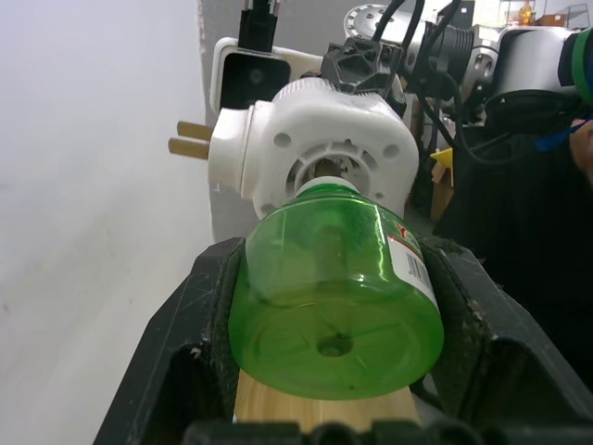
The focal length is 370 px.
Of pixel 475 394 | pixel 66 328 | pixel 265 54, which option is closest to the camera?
pixel 475 394

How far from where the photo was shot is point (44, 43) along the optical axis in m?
0.27

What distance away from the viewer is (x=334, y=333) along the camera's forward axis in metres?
0.07

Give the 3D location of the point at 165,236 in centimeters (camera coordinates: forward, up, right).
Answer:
(49.0, -2.2, -17.3)

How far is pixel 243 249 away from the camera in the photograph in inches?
3.34

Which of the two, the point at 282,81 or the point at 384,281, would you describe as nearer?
the point at 384,281

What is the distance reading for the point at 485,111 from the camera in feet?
0.88

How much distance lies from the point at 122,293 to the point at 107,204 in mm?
97

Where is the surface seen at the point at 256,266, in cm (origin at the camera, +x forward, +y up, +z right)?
(7.6, -0.9, -0.8)

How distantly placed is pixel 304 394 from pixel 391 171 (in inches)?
3.06

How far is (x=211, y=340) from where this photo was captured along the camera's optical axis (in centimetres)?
6.1

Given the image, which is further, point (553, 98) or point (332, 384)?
point (553, 98)

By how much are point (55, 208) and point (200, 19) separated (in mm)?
405

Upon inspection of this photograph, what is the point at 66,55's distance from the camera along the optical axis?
0.951 ft

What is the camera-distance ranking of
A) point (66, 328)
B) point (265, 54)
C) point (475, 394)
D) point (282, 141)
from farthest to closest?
1. point (66, 328)
2. point (265, 54)
3. point (282, 141)
4. point (475, 394)

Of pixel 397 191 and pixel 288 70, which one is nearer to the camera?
pixel 397 191

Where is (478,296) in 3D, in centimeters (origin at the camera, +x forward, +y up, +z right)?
(6.7, -1.4, 3.4)

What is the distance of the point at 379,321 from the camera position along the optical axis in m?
0.07

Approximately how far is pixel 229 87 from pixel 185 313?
0.554ft

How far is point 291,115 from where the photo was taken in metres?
0.12

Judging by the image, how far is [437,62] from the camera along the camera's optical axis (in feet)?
0.85

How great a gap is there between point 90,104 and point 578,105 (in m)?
0.38
